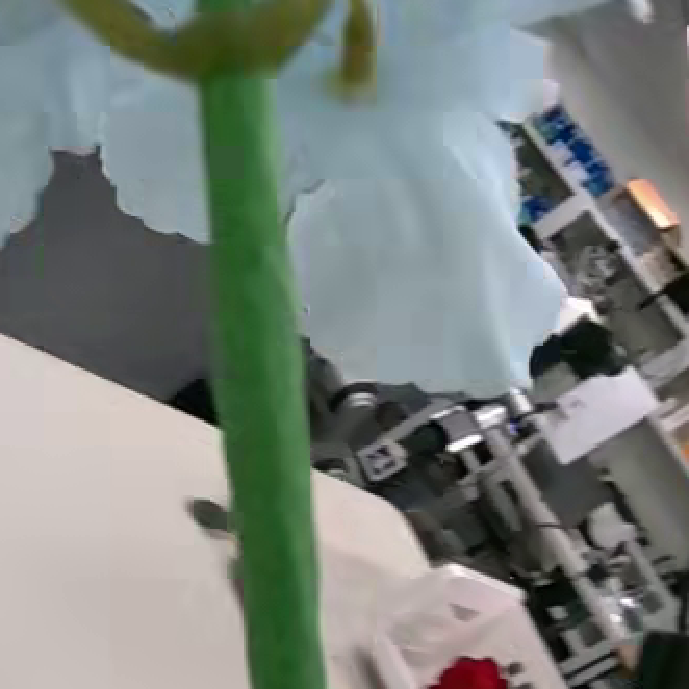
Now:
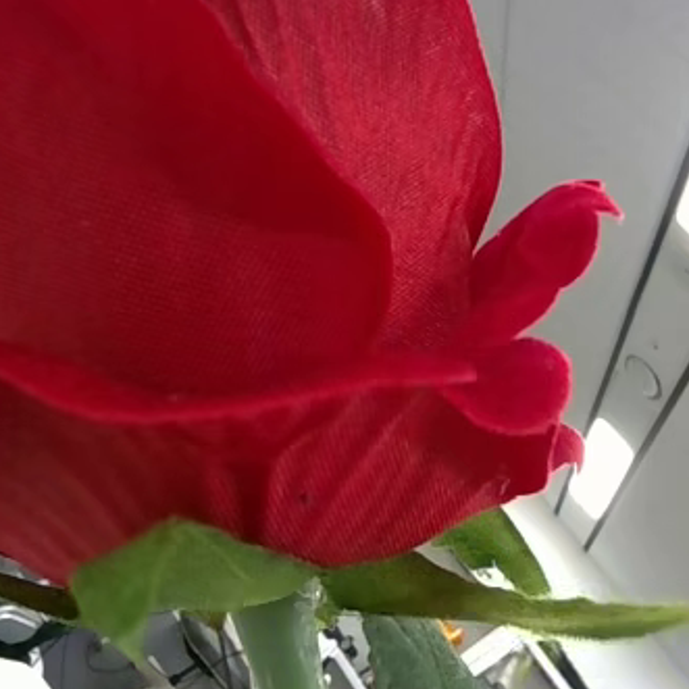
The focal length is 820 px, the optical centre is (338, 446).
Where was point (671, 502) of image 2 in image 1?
out of view
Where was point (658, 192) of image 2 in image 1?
out of view
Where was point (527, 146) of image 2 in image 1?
out of view
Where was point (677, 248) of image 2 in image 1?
out of view
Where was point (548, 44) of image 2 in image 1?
out of view
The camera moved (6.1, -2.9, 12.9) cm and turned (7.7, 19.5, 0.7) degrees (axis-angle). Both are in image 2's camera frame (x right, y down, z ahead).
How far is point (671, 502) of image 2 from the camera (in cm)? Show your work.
Same point in image 1: out of view, so can't triangulate
Depth: about 410.9 cm
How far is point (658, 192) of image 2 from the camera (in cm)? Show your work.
Same point in image 1: out of view, so can't triangulate
Depth: about 288.0 cm
